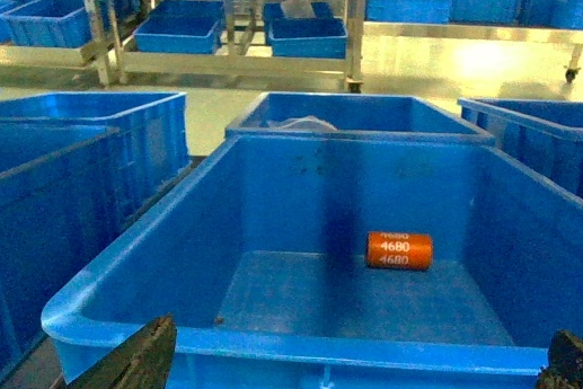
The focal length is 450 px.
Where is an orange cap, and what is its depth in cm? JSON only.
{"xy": [398, 248], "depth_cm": 56.1}
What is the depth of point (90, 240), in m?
0.531
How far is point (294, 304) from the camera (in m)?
0.495
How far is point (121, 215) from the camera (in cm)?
63.5
